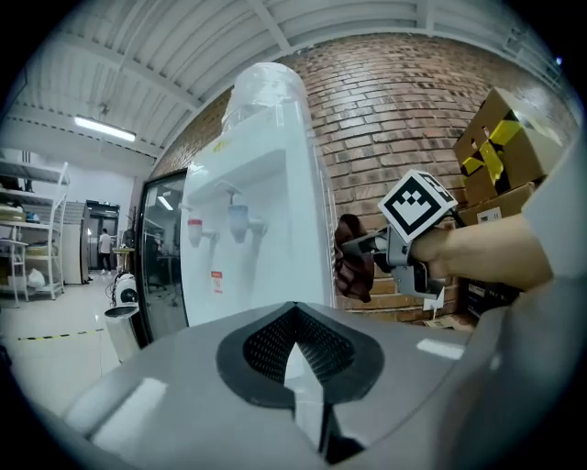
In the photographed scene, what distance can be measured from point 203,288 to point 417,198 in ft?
1.256

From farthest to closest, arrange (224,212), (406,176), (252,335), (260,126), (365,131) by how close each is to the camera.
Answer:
(365,131)
(224,212)
(260,126)
(406,176)
(252,335)

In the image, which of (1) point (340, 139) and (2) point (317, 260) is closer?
(2) point (317, 260)

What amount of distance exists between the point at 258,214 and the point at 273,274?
0.299ft

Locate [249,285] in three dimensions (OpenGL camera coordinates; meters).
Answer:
(-0.066, -0.079, -0.202)

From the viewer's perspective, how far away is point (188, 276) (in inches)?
9.71

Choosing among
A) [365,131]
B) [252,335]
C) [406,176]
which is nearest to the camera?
[252,335]

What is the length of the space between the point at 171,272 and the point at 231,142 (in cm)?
66.0

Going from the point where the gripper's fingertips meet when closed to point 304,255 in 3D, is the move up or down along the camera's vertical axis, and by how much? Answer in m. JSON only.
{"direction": "up", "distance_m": 0.032}

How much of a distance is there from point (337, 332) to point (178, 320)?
80.4 centimetres

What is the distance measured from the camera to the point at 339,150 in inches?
21.22

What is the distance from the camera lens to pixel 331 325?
2.79 inches

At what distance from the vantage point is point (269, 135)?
0.556 ft

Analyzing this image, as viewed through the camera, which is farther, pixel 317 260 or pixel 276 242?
pixel 276 242

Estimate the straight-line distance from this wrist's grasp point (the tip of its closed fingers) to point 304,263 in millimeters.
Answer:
39

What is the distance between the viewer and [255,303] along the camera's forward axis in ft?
0.640

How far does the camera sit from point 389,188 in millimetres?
452

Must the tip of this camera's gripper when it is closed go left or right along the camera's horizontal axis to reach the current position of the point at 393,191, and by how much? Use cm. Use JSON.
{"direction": "right", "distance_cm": 11.7}

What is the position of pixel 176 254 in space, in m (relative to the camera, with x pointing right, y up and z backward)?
(-0.519, -0.090, -0.514)

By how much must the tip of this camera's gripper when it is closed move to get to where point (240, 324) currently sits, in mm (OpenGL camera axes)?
(-38, 1, 39)

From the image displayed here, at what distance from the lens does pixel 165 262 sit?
52.5 cm

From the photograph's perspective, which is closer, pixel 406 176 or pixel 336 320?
pixel 336 320

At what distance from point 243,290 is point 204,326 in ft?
0.494

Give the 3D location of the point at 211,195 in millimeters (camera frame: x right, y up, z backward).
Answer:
(-163, 80, -251)

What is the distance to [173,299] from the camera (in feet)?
1.660

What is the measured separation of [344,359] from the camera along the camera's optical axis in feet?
0.173

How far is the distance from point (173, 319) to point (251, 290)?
27.10 inches
